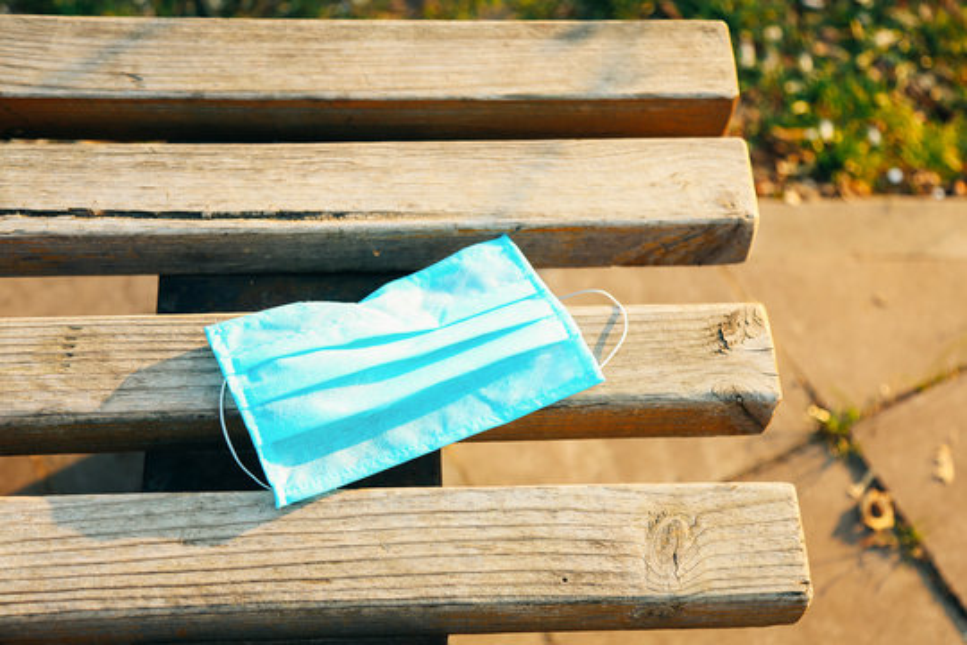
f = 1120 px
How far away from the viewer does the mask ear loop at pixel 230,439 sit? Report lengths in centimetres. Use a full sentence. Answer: In this image, the depth of the mask ear loop at pixel 230,439 is roughly 53.8 centimetres.
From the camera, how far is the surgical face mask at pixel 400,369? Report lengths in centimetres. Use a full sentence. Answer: From the viewpoint of this photo, the surgical face mask at pixel 400,369 is 54.8 centimetres away.
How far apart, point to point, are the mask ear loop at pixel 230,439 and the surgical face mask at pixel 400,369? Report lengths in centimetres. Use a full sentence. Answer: The direct distance between the mask ear loop at pixel 230,439 and the surgical face mask at pixel 400,369 works out to 8.8 centimetres.
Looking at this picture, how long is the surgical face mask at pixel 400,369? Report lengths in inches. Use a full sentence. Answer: A ruler laid along the surgical face mask at pixel 400,369 would read about 6.6 inches.
